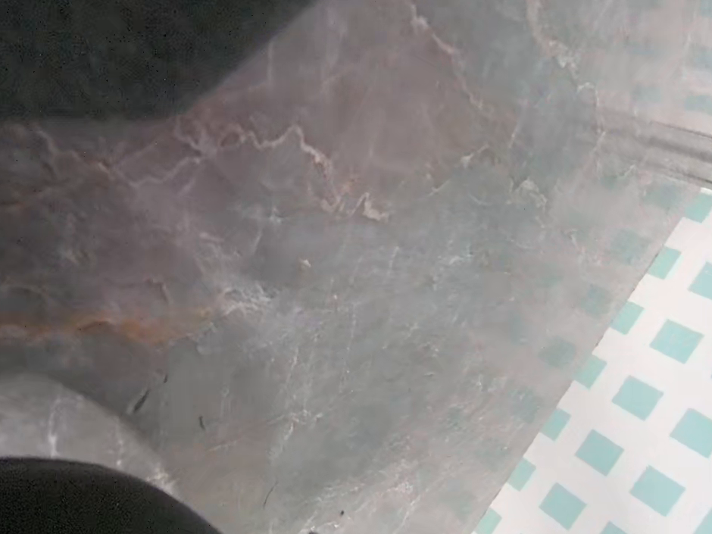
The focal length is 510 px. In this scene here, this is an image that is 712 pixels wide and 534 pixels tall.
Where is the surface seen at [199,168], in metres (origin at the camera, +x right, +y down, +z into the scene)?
(-0.030, -0.017, 0.094)

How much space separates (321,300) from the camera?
143 mm

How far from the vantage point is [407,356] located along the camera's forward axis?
20.2 cm

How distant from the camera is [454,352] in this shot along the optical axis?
23.9 centimetres

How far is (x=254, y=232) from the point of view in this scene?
11.2 cm

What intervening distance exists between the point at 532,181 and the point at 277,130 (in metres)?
0.141

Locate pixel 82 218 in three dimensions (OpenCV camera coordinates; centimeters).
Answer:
(-4.6, -0.8, 7.9)

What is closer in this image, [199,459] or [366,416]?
[199,459]

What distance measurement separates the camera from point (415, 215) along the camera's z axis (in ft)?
0.530

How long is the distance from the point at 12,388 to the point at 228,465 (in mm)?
75

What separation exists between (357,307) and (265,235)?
5.2cm

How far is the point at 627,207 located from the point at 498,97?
0.697 ft

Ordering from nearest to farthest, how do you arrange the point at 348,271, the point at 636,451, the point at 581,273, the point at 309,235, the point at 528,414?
1. the point at 309,235
2. the point at 348,271
3. the point at 581,273
4. the point at 528,414
5. the point at 636,451

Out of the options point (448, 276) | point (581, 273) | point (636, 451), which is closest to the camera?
point (448, 276)

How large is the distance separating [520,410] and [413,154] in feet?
0.977

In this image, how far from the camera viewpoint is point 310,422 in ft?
0.549

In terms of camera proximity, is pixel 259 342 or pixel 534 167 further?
pixel 534 167

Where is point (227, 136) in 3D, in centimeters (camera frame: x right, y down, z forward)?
(-2.5, -2.3, 9.6)

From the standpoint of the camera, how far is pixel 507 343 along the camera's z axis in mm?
295

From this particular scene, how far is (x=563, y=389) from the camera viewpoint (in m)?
0.475

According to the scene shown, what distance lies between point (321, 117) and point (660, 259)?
549 millimetres

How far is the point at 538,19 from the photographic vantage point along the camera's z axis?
0.553ft

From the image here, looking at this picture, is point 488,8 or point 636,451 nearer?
point 488,8
